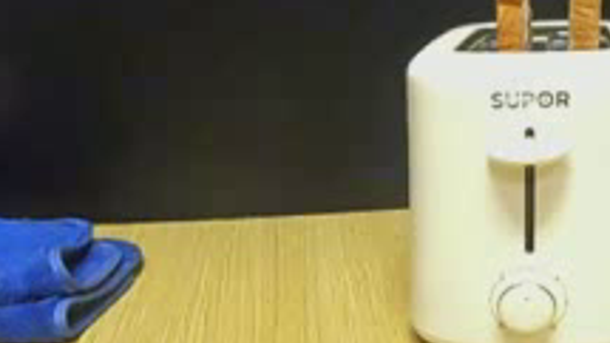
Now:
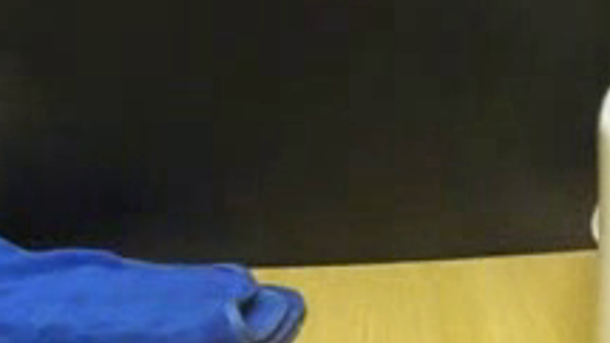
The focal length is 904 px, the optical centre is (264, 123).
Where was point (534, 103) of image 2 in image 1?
[366, 57]
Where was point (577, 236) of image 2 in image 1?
[397, 185]
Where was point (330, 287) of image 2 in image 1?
[168, 241]
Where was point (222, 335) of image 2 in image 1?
[45, 283]
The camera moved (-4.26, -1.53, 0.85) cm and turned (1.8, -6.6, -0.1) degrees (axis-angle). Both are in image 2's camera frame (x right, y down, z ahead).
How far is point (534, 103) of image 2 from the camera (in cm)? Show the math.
Same point in image 1: (366, 57)
Lens distortion: too large to triangulate
Estimated depth ~ 59.6 cm
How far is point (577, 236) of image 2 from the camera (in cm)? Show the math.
Same point in image 1: (397, 185)
Lens distortion: too large to triangulate
Estimated depth ~ 62.3 cm
